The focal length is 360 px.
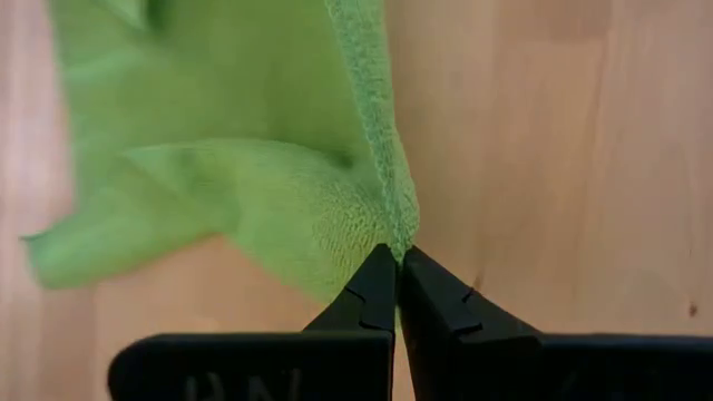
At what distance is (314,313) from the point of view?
200 mm

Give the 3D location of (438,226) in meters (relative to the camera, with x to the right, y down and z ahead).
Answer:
(0.039, 0.011, 0.181)

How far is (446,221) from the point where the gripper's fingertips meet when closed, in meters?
0.078

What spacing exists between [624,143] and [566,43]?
0.170 feet

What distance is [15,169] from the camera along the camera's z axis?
0.261 metres

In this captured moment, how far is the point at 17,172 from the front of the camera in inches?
10.24

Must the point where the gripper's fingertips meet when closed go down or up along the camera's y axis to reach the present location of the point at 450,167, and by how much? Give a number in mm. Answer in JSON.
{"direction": "up", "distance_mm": 37}

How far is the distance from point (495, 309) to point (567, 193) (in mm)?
122

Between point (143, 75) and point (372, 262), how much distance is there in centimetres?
21.6

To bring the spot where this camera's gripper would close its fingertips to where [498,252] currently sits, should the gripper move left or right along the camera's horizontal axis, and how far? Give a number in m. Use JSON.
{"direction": "right", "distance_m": 0.057}

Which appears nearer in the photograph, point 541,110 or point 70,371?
point 541,110

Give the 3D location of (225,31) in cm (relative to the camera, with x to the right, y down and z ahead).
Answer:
(-7.9, -10.1, 21.0)

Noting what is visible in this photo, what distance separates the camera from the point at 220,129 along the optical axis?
214mm

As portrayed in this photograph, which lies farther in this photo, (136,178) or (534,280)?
(136,178)

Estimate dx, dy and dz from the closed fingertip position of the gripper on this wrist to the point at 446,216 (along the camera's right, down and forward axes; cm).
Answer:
(3.3, -1.3, 7.0)

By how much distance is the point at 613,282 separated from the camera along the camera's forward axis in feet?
0.528

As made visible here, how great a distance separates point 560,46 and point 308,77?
4.90 inches

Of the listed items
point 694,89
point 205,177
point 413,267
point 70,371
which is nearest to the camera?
point 413,267

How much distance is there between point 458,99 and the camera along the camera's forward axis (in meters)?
0.177

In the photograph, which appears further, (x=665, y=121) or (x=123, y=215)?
(x=123, y=215)

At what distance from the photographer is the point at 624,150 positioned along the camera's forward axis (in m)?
0.158

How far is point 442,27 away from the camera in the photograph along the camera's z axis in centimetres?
17.8

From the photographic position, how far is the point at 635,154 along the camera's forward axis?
157 mm

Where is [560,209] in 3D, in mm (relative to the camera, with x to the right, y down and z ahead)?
(93, 3, 166)

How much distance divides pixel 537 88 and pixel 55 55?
30.6cm

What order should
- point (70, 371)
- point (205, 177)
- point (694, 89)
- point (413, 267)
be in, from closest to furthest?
point (413, 267) → point (694, 89) → point (205, 177) → point (70, 371)
